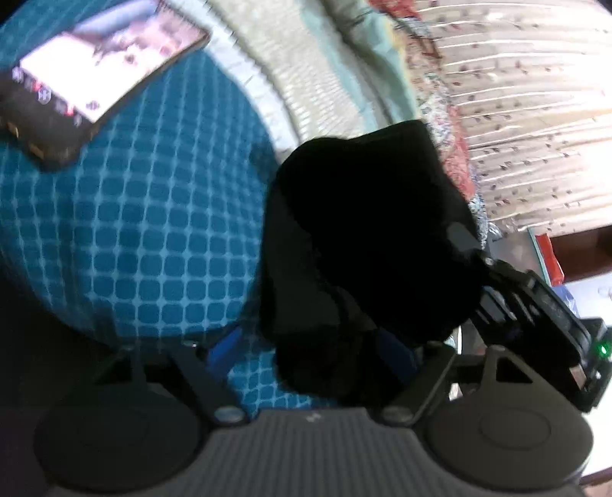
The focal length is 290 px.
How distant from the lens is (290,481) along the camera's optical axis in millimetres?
42

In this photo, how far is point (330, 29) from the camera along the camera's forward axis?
0.466m

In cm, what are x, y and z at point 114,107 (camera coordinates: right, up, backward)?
(-9.4, 7.4, -9.5)

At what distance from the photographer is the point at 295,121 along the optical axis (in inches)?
9.41

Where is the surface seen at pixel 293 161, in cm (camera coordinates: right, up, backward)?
(-1.4, 7.2, -19.2)

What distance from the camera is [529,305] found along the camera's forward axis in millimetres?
152

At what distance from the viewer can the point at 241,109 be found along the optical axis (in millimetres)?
177

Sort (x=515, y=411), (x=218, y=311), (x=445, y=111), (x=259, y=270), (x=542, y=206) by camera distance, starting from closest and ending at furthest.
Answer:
(x=515, y=411) → (x=218, y=311) → (x=259, y=270) → (x=445, y=111) → (x=542, y=206)

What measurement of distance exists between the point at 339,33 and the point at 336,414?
29.05 inches

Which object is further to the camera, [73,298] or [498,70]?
[498,70]

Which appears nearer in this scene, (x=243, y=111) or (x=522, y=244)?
(x=243, y=111)

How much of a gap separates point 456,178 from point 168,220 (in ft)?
2.804

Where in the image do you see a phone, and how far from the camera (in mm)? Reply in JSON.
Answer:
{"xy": [103, 73], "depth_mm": 88}

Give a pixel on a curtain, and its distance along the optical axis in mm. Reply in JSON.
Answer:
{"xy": [516, 96], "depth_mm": 953}

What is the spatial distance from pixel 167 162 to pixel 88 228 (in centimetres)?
5.0

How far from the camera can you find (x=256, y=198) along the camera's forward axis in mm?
176

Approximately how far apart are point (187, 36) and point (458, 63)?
1.366m

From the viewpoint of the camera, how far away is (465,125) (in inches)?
47.01

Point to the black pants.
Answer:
(363, 214)

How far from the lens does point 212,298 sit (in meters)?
0.134

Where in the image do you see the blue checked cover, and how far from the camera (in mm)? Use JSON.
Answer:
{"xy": [145, 229], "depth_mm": 110}
